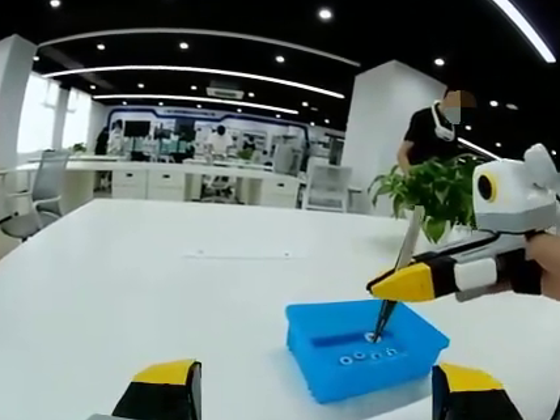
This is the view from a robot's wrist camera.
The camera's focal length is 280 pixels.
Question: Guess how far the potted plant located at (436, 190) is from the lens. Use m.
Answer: 0.66 meters

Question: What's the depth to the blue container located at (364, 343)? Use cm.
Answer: 32 centimeters

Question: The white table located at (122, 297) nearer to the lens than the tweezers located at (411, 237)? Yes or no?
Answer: no

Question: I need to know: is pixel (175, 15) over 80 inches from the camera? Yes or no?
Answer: yes

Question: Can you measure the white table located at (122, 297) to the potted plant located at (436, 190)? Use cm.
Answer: 75 centimeters

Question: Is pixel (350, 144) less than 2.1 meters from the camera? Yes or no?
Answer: no

